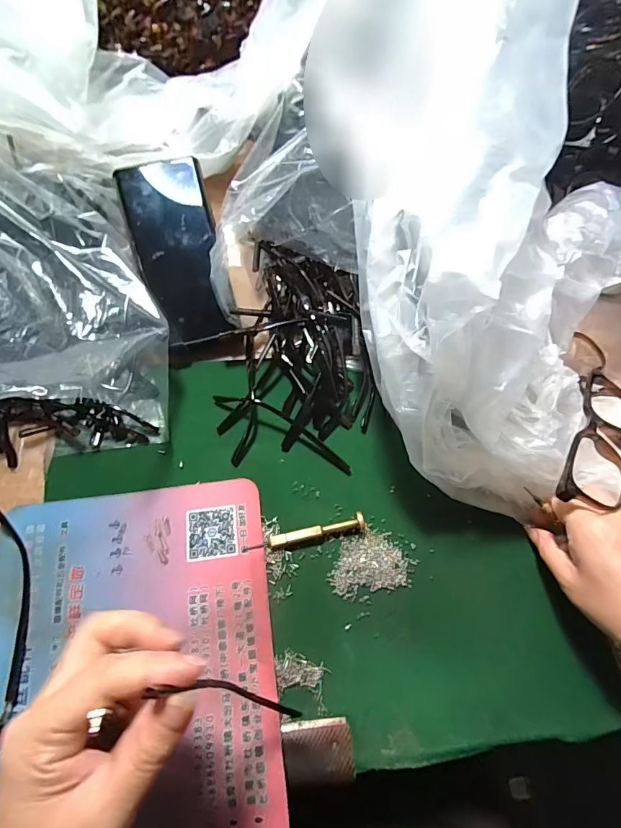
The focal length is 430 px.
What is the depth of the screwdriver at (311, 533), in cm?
33.2
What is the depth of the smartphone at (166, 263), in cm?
38.5
